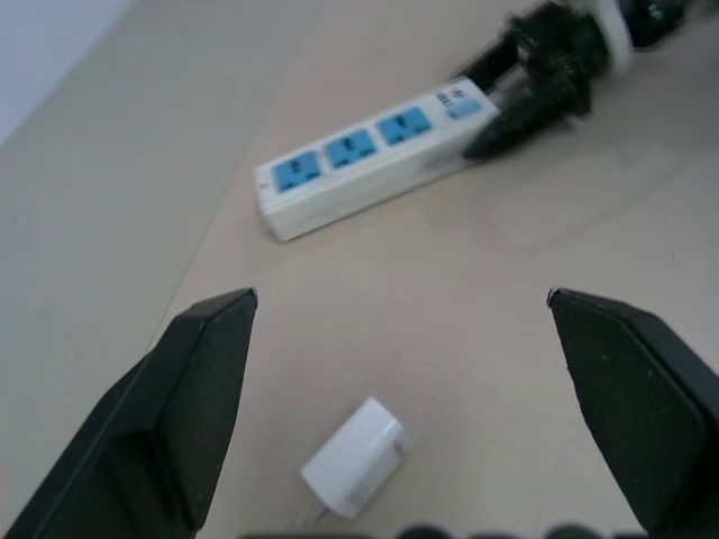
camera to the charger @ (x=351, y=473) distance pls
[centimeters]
18.9
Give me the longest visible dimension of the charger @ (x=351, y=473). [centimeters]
4.7
